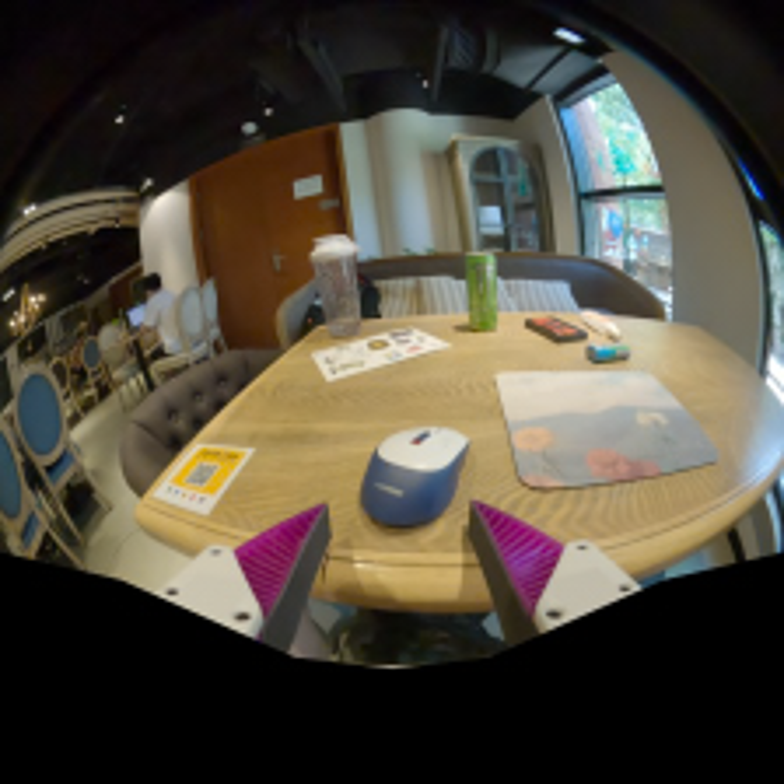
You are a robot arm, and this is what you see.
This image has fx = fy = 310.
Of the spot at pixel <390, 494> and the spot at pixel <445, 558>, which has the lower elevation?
The spot at pixel <445, 558>
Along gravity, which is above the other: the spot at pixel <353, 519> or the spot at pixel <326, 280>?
The spot at pixel <326, 280>
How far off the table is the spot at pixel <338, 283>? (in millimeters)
115 millimeters
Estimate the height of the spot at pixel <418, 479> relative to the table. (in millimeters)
31 millimeters
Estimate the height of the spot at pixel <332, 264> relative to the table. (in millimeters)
155 millimeters
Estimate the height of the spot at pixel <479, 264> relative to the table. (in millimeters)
128 millimeters
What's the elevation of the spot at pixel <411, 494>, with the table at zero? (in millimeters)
26 millimeters
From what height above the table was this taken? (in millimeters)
181 millimeters
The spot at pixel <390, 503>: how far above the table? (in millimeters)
22 millimeters
